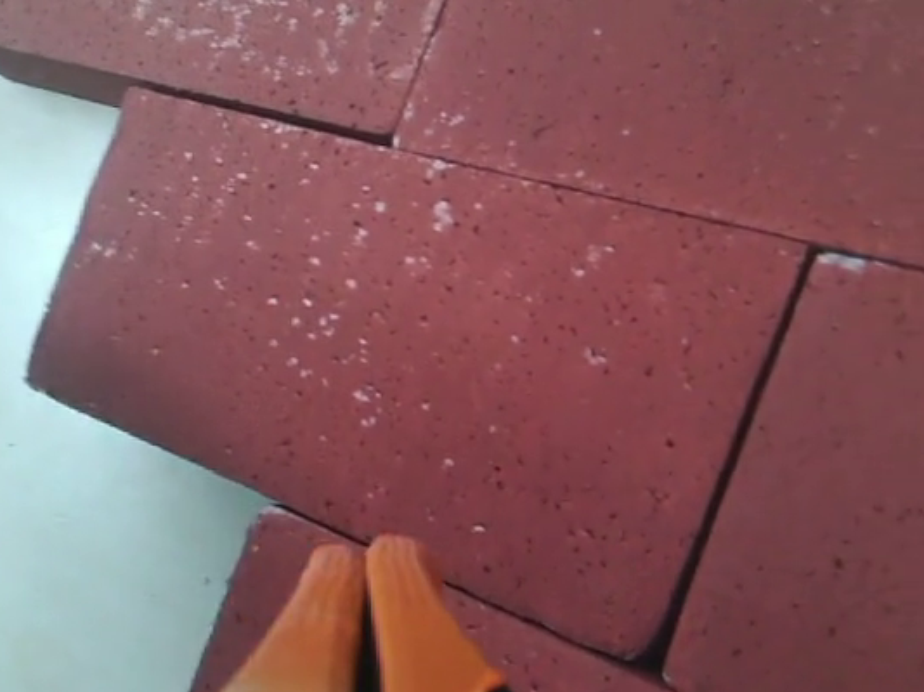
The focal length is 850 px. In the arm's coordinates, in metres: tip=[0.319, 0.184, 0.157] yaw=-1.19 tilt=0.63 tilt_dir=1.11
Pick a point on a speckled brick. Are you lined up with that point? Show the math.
Speckled brick: pixel (805, 625)
Spot straight below the gripper: (563, 541)
Error right in the picture ≈ 0.057 m
Error up in the picture ≈ -0.016 m
Picture right, in the arm's axes = (cos(yaw), sin(yaw)) = (cos(-1.19), sin(-1.19)) = (0.372, -0.928)
Picture up, in the arm's axes = (-sin(yaw), cos(yaw)) = (0.928, 0.372)
Move = error right · picture right + error up · picture up = 0.057 · (0.372, -0.928) + (-0.016) · (0.928, 0.372) = (0.006, -0.059) m
New position = tip + move = (0.319, 0.184) + (0.006, -0.059) = (0.325, 0.125) m
Distance to move = √(0.006² + (-0.059)²) = 0.059 m
Lined up (within 0.02 m)? 0.059 ≥ 0.02, so no
